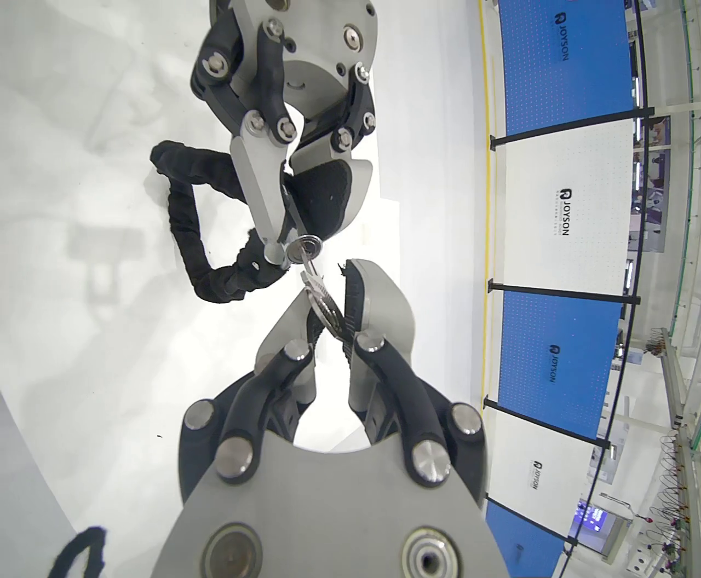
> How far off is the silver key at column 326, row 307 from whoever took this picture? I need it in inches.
4.2
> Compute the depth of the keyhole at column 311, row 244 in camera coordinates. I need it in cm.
13.4
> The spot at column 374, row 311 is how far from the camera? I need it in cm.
9.4
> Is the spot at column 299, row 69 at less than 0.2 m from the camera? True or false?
True
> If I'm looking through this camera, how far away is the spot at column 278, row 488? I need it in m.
0.054
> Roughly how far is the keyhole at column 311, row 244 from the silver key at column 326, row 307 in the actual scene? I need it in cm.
4.1
